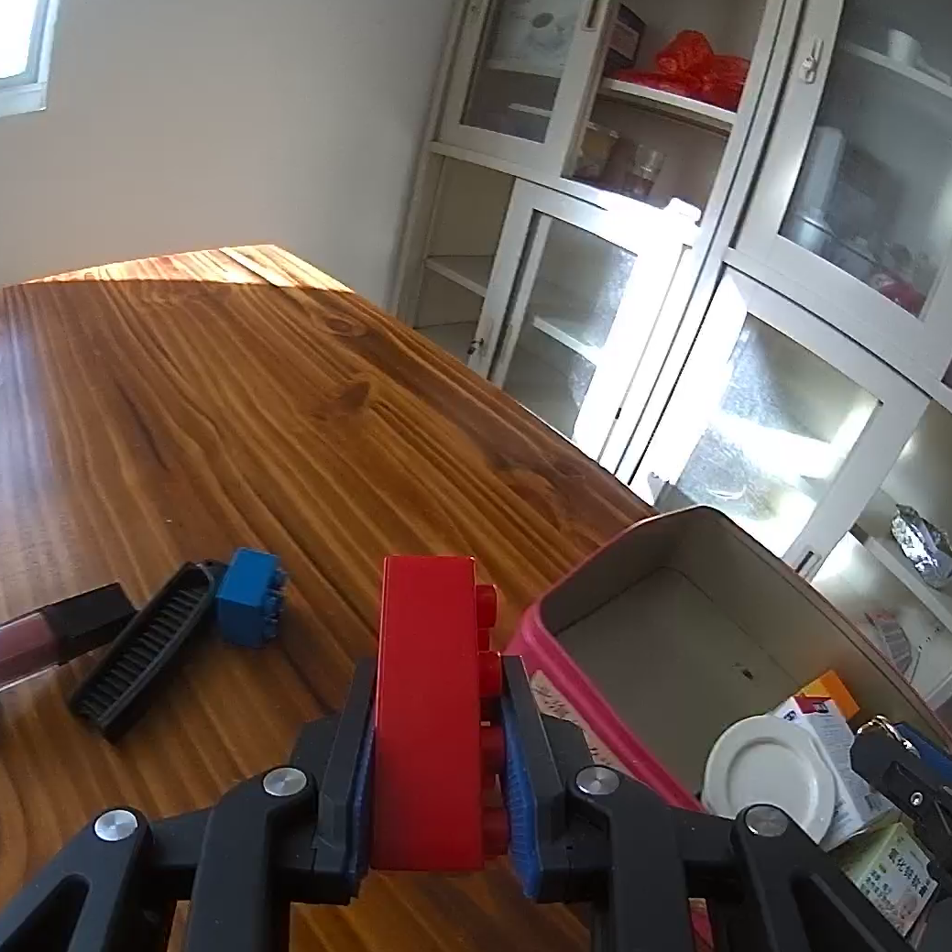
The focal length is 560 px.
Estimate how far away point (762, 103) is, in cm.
61.9
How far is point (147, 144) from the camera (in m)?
0.858
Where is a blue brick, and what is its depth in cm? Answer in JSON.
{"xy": [251, 593], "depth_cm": 23.0}
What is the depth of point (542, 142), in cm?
100.8
